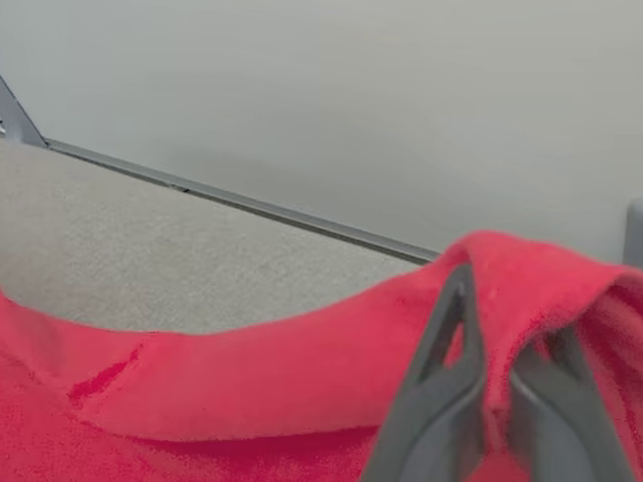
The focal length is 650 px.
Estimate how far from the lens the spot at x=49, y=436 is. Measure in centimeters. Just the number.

34.8

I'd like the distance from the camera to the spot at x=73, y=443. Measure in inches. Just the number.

13.5

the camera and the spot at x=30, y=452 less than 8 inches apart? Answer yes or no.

No.

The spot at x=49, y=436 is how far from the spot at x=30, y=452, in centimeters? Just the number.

1.0

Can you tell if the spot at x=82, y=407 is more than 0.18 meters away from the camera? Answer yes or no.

Yes.

